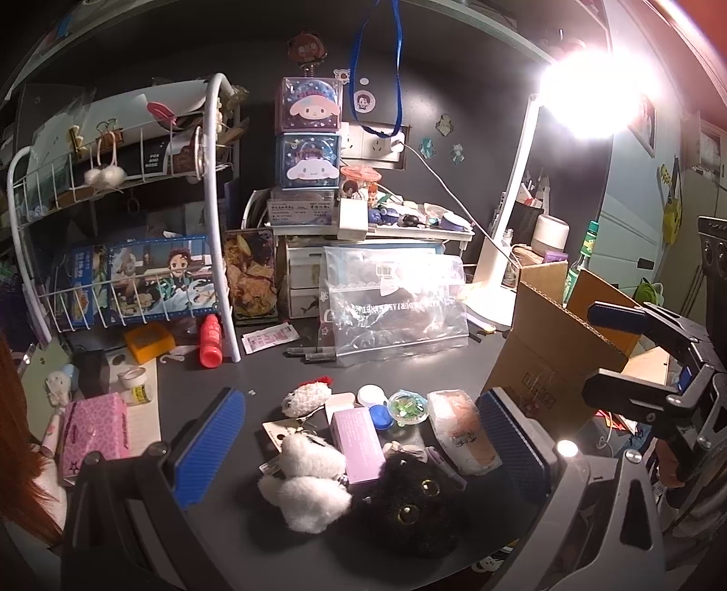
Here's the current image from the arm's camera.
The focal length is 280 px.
Question: Given the spot at pixel (457, 382) and the spot at pixel (468, 437), return the one closer to the camera.
Answer: The spot at pixel (468, 437).

Question: What's the distance to the spot at pixel (274, 391) from the camera position? A rough figure will do.
Answer: 319 mm.

Question: What distance is the spot at pixel (312, 76) from the camera at? A rough figure will do.
Answer: 311 mm.

Question: What's the depth to the spot at pixel (532, 472)? A rough figure will do.
Answer: 62 mm.

Question: Which has the larger depth value, the spot at pixel (340, 316) or the spot at pixel (368, 93)?
Answer: The spot at pixel (368, 93).

Question: How far is the spot at pixel (457, 382) located from the spot at pixel (532, 472)? A rough figure will do.
Answer: 312 mm.

